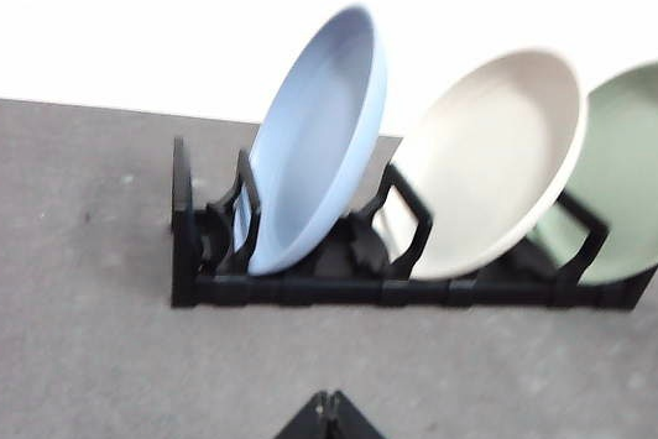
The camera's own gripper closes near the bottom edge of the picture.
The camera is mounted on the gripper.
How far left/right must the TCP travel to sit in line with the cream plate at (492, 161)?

13.5 centimetres to the right

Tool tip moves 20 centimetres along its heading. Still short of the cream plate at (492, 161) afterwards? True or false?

true

